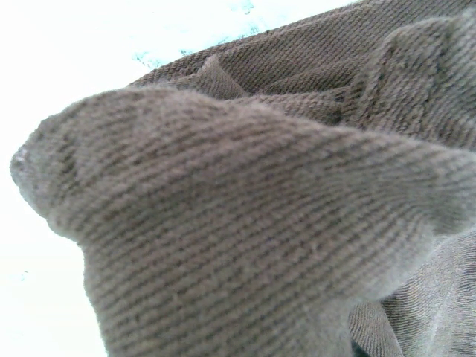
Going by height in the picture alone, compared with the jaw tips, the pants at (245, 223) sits higher.
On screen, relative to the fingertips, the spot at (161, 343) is lower.
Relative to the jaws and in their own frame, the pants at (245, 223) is 0 centimeters to the right, 4 centimeters up and 3 centimeters back.
